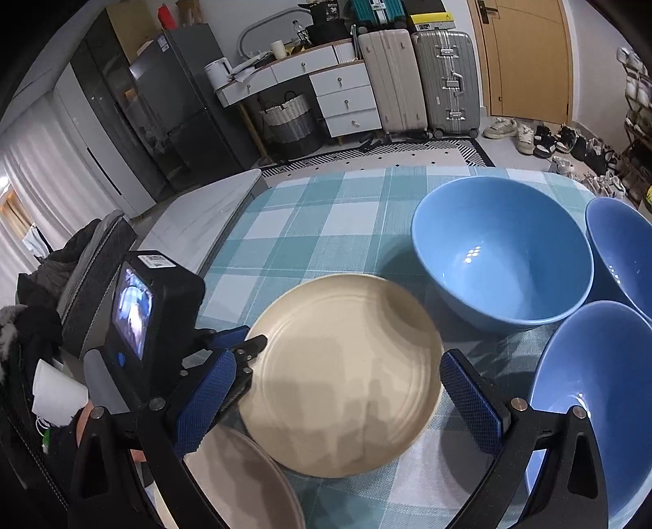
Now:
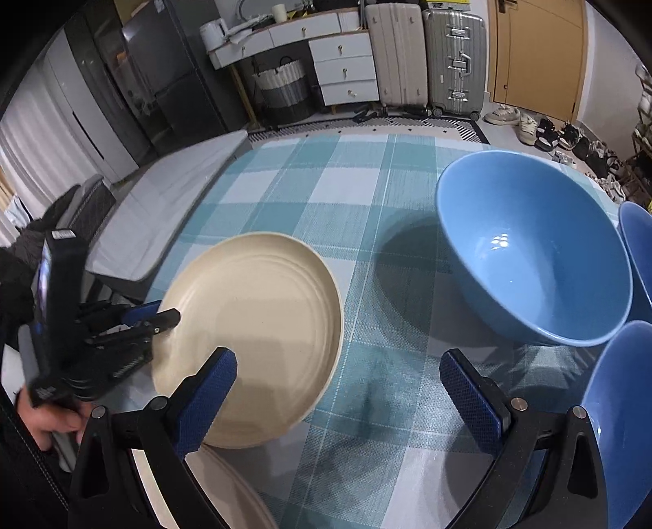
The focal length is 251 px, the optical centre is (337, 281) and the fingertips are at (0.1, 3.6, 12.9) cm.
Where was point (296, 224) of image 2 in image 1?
[312, 254]
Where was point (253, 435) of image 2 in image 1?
[277, 433]
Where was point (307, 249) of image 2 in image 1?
[321, 274]
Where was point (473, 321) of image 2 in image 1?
[459, 322]
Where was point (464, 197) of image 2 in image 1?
[439, 221]
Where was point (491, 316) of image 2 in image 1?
[471, 318]
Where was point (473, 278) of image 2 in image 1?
[447, 292]
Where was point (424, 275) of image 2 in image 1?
[416, 289]
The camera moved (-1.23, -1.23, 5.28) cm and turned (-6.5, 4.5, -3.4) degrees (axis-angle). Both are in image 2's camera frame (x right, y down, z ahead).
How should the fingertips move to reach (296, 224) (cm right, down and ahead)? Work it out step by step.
Same point in image 1: (312, 254)
Lens distortion: small
With the camera's turn undone = (312, 254) rotated by (6.5, -4.5, 3.4) degrees = (294, 222)
Disparity in x = 294 - 296 = -2 px, too small to triangulate
Estimated depth ~ 27.0 cm
Right of the camera ~ -4.5 cm
Down from the camera ~ -6.4 cm
From the fingertips = (right, down, depth) - fingertips = (-4.5, -6.4, 27.0) - (0.1, 3.6, 12.9) = (-4.6, -10.0, 14.1) cm
If I closed now, would that point be between the fingertips? no
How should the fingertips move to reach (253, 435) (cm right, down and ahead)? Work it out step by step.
Same point in image 1: (277, 433)
Lens distortion: too large to triangulate
Estimated depth ~ 15.5 cm
Right of the camera ~ -6.3 cm
Down from the camera ~ 11.6 cm
From the fingertips = (right, down, depth) - fingertips = (-6.3, 11.6, 15.5) - (0.1, 3.6, 12.9) = (-6.4, 8.0, 2.6) cm
If I closed now, would that point be between the fingertips? no
